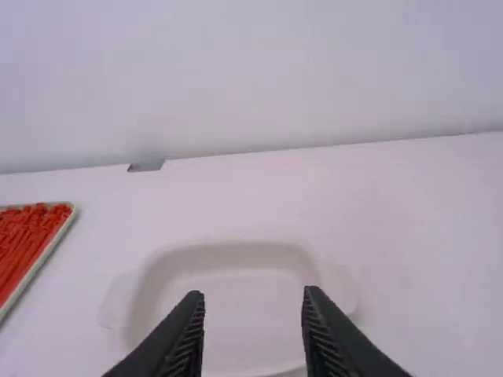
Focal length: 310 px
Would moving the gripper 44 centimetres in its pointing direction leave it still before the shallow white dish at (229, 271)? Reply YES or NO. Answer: NO
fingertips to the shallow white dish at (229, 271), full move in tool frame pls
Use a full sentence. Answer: The fingertips will meet the shallow white dish at (229, 271) after a gripper-frame move of 2.9 centimetres to the left, 16.6 centimetres down and 21.1 centimetres forward.
